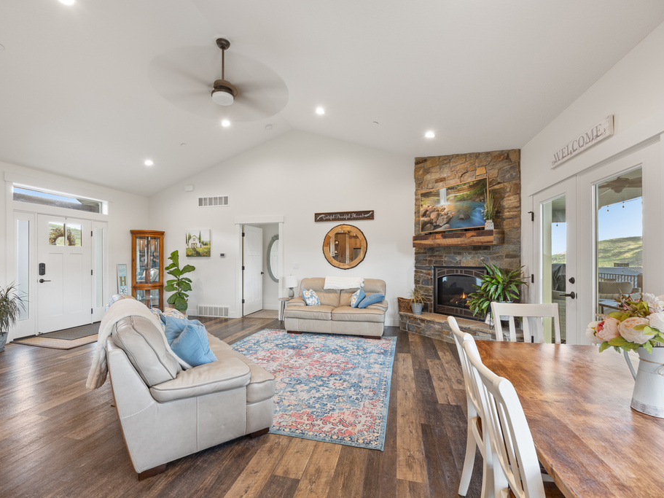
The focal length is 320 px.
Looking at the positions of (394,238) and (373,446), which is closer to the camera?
(373,446)

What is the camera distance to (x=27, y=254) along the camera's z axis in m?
4.75

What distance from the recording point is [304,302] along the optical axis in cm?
546

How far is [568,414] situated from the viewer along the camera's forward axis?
1.08 m

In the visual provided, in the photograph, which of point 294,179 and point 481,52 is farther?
point 294,179

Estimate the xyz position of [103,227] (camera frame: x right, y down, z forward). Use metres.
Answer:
(-4.36, -0.42, 5.91)

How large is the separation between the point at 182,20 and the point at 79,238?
14.3 feet

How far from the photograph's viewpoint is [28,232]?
15.6ft

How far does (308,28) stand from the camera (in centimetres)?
290

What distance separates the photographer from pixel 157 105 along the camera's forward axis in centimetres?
419

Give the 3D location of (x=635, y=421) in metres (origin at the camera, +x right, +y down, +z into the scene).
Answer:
(0.97, 0.55, 1.03)

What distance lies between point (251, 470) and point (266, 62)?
3.94 metres

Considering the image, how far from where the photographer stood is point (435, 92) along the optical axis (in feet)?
11.3

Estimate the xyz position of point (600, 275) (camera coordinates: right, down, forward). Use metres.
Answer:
(2.28, 0.22, 2.74)

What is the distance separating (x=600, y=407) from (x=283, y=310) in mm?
5429

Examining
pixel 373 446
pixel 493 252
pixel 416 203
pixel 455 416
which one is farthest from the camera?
pixel 416 203

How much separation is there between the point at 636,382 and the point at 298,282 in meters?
5.40

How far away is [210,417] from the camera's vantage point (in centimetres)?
199

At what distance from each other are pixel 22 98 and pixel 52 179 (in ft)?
6.48

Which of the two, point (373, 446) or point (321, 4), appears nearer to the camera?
point (373, 446)

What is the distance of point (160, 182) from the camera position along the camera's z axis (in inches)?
253

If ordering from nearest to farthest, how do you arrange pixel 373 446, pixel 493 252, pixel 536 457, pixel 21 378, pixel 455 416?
pixel 536 457
pixel 373 446
pixel 455 416
pixel 21 378
pixel 493 252

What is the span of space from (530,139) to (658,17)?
7.32 feet
